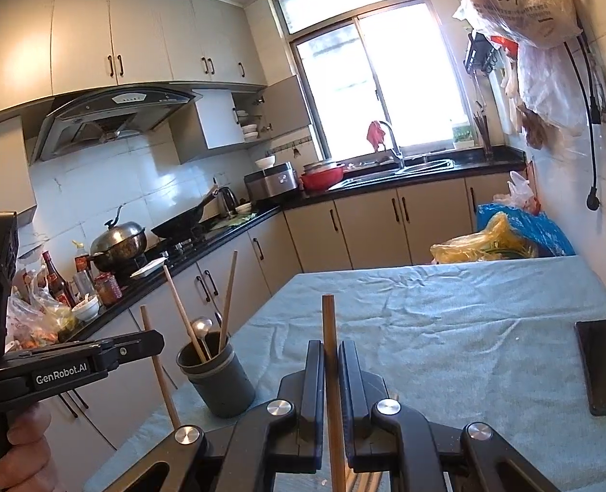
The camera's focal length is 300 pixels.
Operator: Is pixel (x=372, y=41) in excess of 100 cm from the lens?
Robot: Yes.
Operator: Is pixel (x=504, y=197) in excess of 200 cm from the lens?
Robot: No.
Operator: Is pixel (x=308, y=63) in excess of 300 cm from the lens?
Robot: No.
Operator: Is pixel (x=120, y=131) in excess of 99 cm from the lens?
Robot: Yes.
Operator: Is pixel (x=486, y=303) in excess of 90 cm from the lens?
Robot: No.
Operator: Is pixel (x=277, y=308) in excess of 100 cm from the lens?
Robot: No.
